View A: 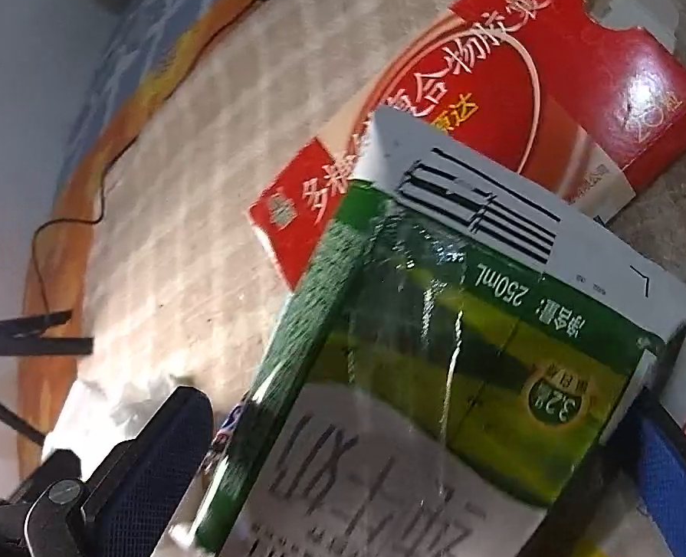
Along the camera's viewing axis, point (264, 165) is 0.231 meters out.
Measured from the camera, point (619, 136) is 0.099 meters away.
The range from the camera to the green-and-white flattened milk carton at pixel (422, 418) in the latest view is 0.095 meters.
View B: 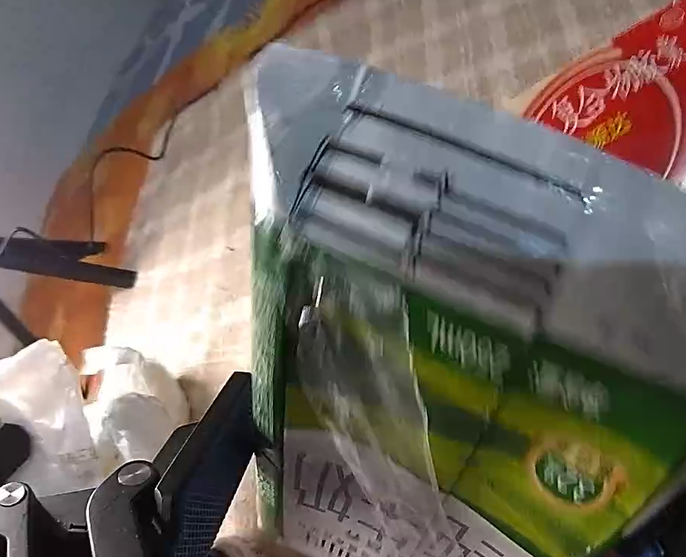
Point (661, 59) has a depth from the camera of 0.121 meters.
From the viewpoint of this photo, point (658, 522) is 0.060 meters away.
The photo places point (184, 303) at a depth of 0.295 meters.
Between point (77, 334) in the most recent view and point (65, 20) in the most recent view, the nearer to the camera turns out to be point (77, 334) in the most recent view.
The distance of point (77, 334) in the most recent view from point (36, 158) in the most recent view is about 0.520 meters.
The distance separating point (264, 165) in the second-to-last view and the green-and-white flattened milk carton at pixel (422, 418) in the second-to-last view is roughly 0.170 meters.
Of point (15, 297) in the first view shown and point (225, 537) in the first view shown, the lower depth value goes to point (225, 537) in the first view shown.
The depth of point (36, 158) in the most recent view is 0.741 meters.
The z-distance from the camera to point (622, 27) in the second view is 0.169 meters.
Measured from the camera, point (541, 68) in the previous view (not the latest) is 0.109 meters away.
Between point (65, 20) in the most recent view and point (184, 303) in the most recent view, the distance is 0.916 meters.
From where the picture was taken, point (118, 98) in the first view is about 0.633 meters away.
